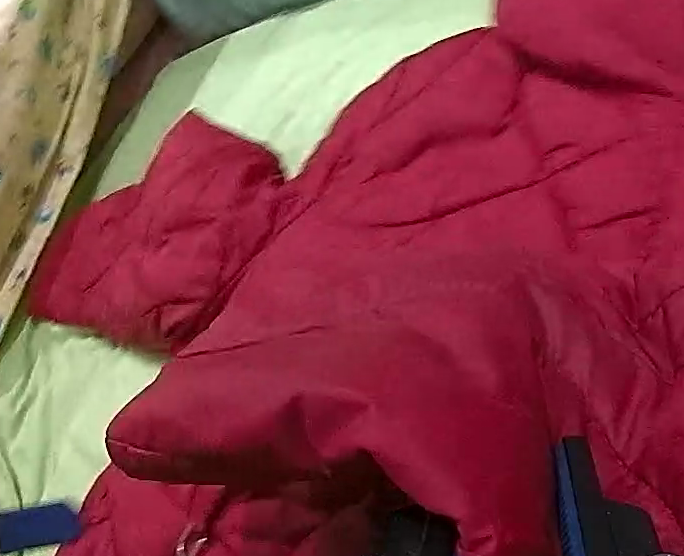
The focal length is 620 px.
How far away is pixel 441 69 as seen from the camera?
1.035ft

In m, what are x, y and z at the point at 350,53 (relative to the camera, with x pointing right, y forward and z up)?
(0.000, 0.462, 0.174)

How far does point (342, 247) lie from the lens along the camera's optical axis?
0.28m

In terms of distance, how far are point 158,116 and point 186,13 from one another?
0.14 metres

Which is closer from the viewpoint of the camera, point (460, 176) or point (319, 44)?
point (460, 176)

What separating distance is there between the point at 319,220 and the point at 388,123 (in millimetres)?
65

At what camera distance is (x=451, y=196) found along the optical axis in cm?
26.0

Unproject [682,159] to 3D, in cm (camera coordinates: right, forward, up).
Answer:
(12.7, 20.6, 4.7)

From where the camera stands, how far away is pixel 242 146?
0.39 m

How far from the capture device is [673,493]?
0.12 metres

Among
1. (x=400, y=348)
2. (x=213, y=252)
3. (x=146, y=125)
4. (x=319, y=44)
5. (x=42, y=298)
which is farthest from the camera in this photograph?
(x=146, y=125)

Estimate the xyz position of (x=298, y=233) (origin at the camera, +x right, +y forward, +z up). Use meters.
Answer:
(-0.021, 0.298, 0.021)

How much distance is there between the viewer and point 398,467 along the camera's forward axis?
8.4 centimetres

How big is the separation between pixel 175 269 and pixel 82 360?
0.704 ft

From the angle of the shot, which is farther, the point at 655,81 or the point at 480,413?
the point at 655,81

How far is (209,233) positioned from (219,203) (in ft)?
0.06

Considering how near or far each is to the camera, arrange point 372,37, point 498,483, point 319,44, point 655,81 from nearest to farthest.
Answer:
1. point 498,483
2. point 655,81
3. point 372,37
4. point 319,44

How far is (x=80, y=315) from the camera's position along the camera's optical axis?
0.50m

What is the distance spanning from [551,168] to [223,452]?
0.19 m

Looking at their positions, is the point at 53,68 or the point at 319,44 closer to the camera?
the point at 319,44

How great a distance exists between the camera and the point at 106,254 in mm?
508

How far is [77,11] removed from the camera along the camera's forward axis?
628mm

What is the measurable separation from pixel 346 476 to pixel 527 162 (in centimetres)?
18.9
